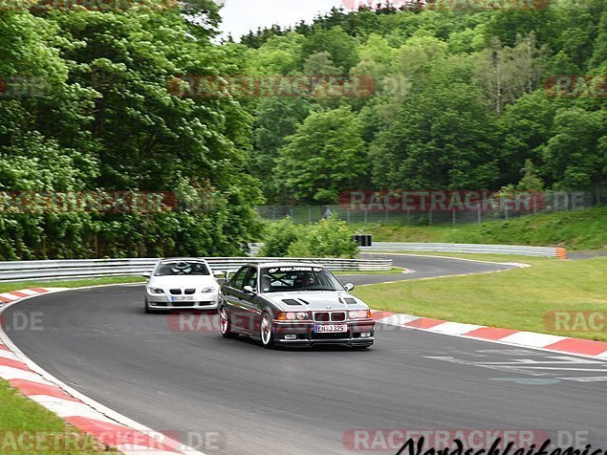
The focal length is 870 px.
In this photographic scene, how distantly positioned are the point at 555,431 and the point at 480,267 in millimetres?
44888

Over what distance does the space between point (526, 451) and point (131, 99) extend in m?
34.0

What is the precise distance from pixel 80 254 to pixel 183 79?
9235 millimetres

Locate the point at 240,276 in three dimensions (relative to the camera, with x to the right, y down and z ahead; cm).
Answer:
(-118, 92, 1639)

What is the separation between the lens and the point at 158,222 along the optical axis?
41669mm

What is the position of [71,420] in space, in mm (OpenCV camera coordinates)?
(-2110, 1749, 7912)

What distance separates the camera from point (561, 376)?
11.5 meters

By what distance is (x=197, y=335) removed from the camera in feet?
53.5

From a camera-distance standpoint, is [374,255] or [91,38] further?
[374,255]

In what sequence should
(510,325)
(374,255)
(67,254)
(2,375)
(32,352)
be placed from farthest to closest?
(374,255) > (67,254) > (510,325) > (32,352) > (2,375)

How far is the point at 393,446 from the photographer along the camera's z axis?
7190 millimetres

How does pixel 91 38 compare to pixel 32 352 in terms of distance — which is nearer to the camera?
pixel 32 352

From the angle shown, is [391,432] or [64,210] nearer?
[391,432]

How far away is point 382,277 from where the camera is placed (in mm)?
39886

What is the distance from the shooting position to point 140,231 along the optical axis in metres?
42.0

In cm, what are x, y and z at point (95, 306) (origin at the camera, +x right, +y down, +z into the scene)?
(-541, 205, 2264)

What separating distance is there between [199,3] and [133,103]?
12844mm

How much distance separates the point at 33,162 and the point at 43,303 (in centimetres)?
1045

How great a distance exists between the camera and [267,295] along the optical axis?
47.9ft

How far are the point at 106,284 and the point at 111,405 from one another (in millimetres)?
25534

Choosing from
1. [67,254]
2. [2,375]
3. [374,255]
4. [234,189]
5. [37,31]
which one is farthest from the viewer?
[374,255]

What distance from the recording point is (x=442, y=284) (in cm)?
3219

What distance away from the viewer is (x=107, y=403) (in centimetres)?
906
